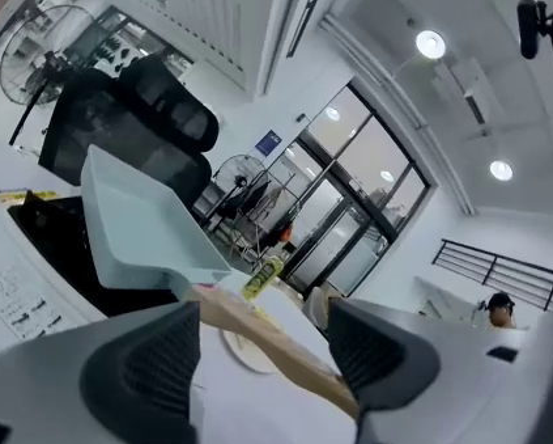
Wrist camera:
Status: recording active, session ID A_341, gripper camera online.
Q: What depth does the camera see the surface at (335, 278) at? Roughly is fine. Answer in a sentence.
A: Along the camera's viewing axis, the surface at (335, 278) is 15 ft out.
Q: How much farther away does the surface at (370, 199) sit than the point located at (280, 355)? Roughly is fine. Answer in a sentence.
A: Behind the point located at (280, 355), at a greater camera distance, sits the surface at (370, 199), by 13 ft.
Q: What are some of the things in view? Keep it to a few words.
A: Office chair, fans, dustpan-like tray, glass doors, ceiling lights
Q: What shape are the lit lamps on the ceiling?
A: The lit ceiling lamps are round.
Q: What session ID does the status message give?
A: The session ID is A_341.
Q: Depth to the surface at (415, 138), please. Roughly is fine. Answer in a sentence.
A: Along the camera's viewing axis, the surface at (415, 138) is 13 ft out.
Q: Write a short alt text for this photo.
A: A tilted view from a gripper shows a pale tray-like object above a white table in a bright room.
Q: I'd like the distance from the camera to the surface at (208, 47). Roughly is fine. Answer in a sentence.
A: The distance from the camera to the surface at (208, 47) comes out to 9 ft.
